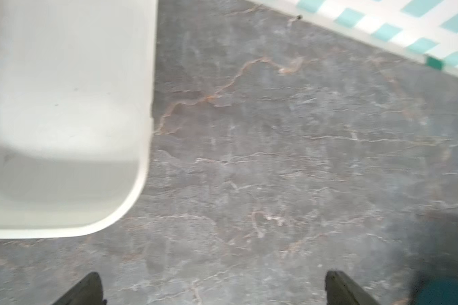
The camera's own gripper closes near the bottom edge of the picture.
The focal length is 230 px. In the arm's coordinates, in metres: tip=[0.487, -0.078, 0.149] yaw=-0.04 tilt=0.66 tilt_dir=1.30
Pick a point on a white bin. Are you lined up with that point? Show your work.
White bin: at (18, 127)
Going straight down, the gripper lands at: (188, 237)
Error right in the image: about -0.163 m
Error up in the image: about 0.100 m
Image right, in the arm's axes = (cos(yaw), sin(yaw)) = (cos(-0.04), sin(-0.04)) = (0.999, -0.040)
Image up, in the arm's axes = (-sin(yaw), cos(yaw)) = (0.040, 0.999)
Move = error right * image right + error up * image up = -0.163 * (0.999, -0.040) + 0.100 * (0.040, 0.999) = (-0.159, 0.106) m
Goal = tip + move = (0.487, -0.078) + (-0.159, 0.106) = (0.328, 0.028) m
Length of the move = sqrt((-0.159)^2 + 0.106^2) = 0.191 m
Lined up (within 0.02 m)? 0.191 >= 0.02, so no
